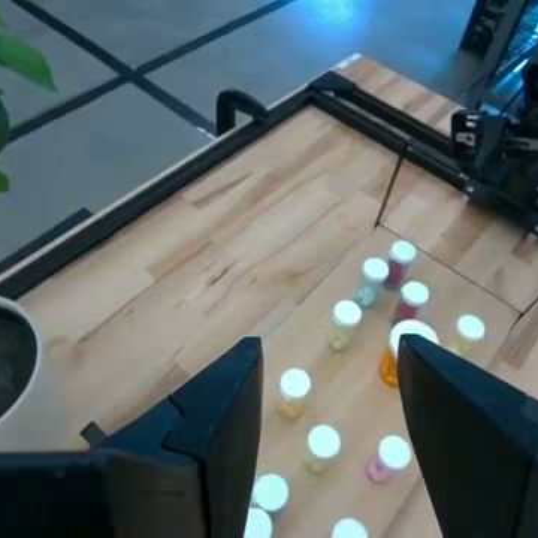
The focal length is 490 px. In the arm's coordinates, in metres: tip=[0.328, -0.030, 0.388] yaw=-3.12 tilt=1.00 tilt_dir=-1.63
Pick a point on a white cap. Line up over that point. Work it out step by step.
White cap: pixel (322, 438)
Where the gripper would land: below the image
Gap right in the image: about 0.053 m
Gap up in the image: about 0.078 m
Image right, in the arm's axes = (cos(yaw), sin(yaw)) = (cos(-3.12), sin(-3.12)) = (-1.000, -0.022)
Image up, in the arm's axes = (-sin(yaw), cos(yaw)) = (0.022, -1.000)
Move = gap right * image right + gap up * image up = 0.053 * (-1.000, -0.022) + 0.078 * (0.022, -1.000) = (-0.051, -0.079) m
Goal = tip + move = (0.328, -0.030) + (-0.051, -0.079) = (0.277, -0.109) m
Distance to move = sqrt((-0.051)^2 + (-0.079)^2) = 0.094 m
Already lined up (within 0.02 m)? 0.094 >= 0.02, so no
